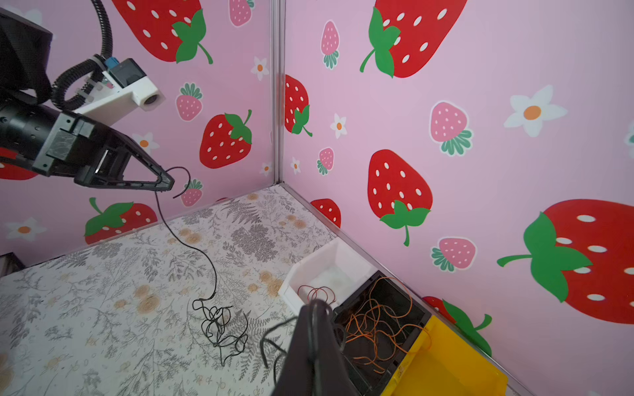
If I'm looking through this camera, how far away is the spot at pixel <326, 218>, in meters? 0.766 meters.
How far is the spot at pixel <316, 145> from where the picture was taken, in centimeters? 71.7 centimeters.
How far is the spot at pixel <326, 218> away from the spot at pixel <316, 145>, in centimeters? 23.5 centimeters.
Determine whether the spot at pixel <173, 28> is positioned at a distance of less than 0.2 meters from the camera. No.
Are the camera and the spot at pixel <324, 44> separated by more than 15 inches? Yes.
